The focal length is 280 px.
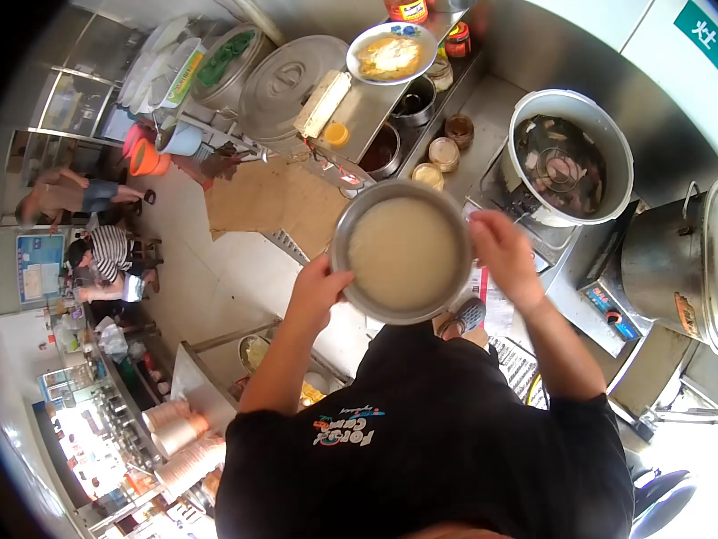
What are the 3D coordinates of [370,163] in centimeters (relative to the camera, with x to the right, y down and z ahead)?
(2.6, -27.3, 67.7)

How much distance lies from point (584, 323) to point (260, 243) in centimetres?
168.9

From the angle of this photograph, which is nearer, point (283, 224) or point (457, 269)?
point (457, 269)

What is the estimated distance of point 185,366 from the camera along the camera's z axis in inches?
37.65

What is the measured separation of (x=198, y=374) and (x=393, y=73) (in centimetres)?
115.9

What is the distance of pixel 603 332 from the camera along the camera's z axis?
0.645 m

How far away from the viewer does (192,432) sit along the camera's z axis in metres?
0.856

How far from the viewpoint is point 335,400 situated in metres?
0.312

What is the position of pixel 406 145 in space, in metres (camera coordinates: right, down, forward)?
(0.116, -0.315, 0.651)

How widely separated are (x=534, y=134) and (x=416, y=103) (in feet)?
1.021

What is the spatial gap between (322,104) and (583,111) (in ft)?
1.767

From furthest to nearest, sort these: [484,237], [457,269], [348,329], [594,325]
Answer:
[348,329] → [594,325] → [457,269] → [484,237]

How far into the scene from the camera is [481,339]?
3.943ft

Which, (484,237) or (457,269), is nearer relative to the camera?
(484,237)

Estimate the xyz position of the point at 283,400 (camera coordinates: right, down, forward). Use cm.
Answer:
(-11.6, 19.2, 36.9)

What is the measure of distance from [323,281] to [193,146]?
2209mm

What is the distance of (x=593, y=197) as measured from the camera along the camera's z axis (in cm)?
43.7

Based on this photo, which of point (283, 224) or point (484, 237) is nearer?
point (484, 237)

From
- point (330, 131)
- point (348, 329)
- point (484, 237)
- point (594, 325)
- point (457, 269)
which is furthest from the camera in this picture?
point (348, 329)

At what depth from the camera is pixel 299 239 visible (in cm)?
154.4

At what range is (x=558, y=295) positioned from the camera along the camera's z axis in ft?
2.369

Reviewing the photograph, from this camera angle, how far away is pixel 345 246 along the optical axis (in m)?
0.433

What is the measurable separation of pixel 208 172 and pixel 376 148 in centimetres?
167.1
